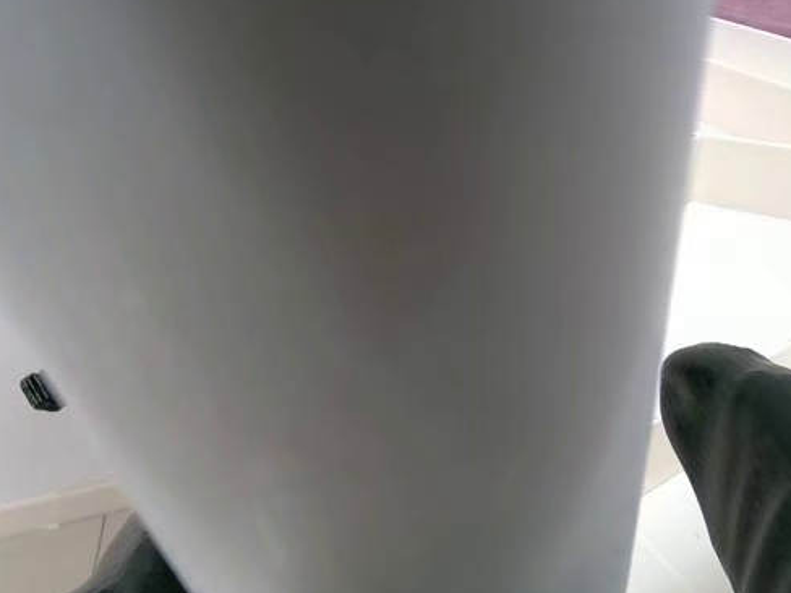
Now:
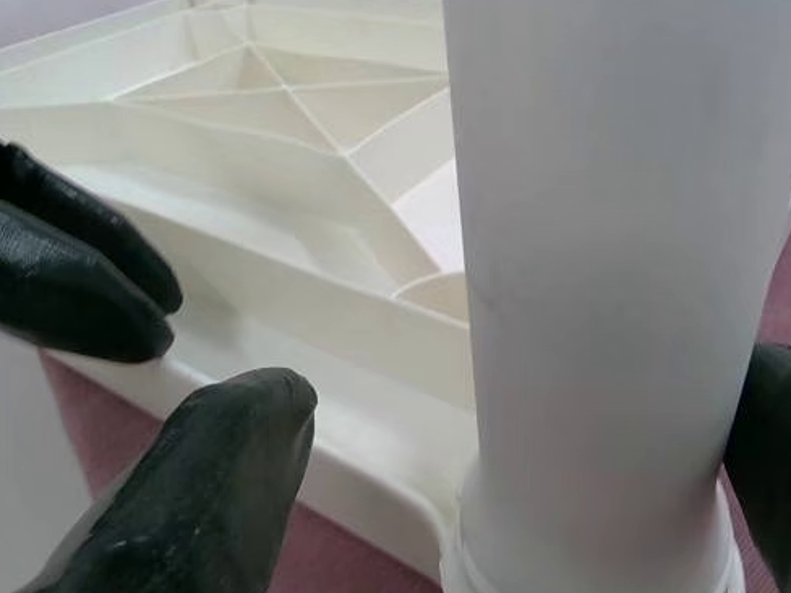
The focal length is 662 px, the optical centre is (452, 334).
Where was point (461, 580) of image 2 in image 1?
out of view
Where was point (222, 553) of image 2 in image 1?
on the gripper
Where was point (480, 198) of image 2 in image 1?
[390, 561]
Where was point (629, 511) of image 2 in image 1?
out of view
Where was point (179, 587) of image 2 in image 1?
on the gripper
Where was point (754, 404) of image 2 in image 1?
on the gripper
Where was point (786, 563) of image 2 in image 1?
on the gripper
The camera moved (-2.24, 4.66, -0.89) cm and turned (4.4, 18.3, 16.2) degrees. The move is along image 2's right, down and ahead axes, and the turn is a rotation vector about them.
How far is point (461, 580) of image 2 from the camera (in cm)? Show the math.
Same point in image 1: out of view, so can't triangulate
Depth ≈ 10.3 cm
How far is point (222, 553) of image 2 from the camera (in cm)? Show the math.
Same point in image 1: it moves with the camera, so can't triangulate
Depth ≈ 6.6 cm
